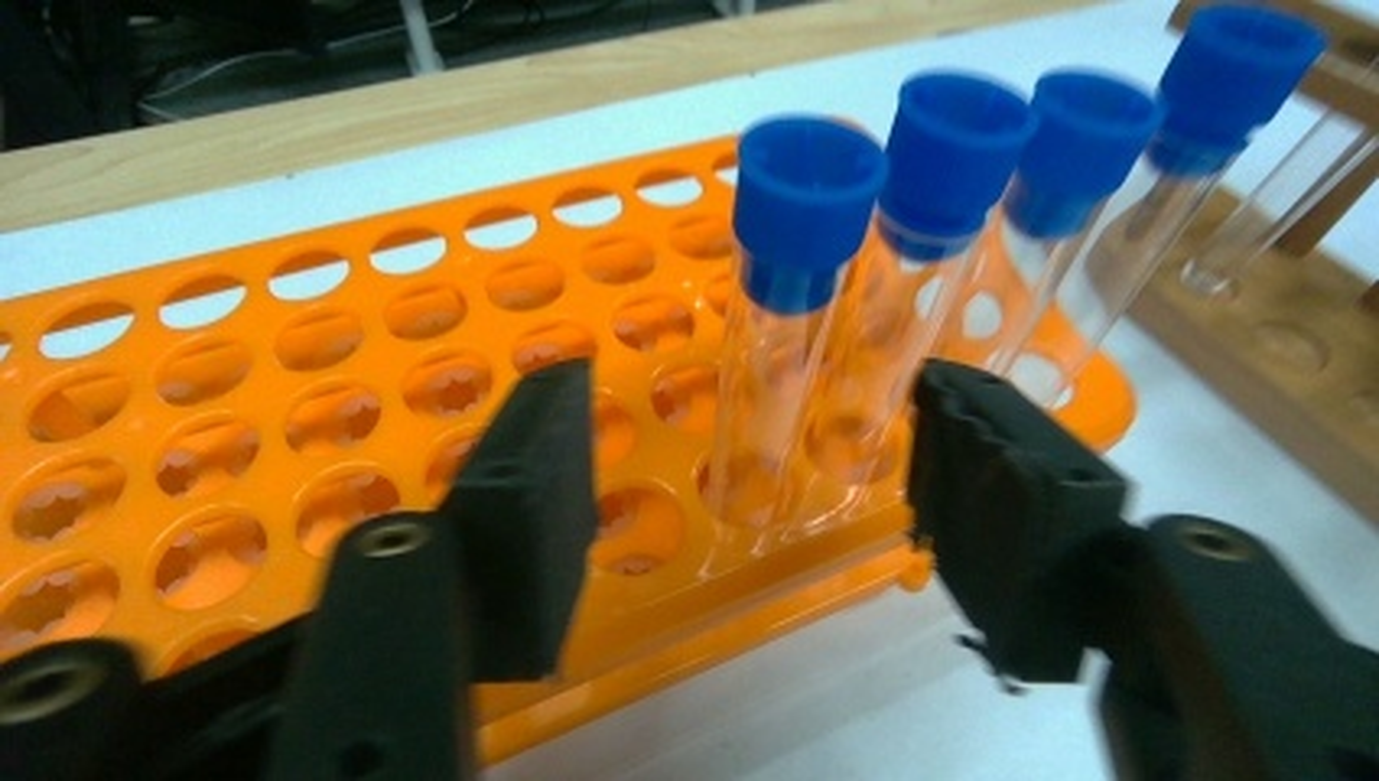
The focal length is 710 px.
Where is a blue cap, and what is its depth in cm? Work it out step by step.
Location: (811, 164)
Endpoints: (802, 311), (815, 120)
Size in the image = √((815 - 802)² + (311 - 120)²) = 191 px
Real size ≈ 2.2 cm
Depth = focal length × real size / size in the image = 710 × 2.2 / 191 = 8.2 cm
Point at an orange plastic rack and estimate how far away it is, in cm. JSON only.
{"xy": [255, 388], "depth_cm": 14.1}
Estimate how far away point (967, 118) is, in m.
0.09
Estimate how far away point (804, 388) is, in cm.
10.2
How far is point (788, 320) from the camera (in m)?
0.09
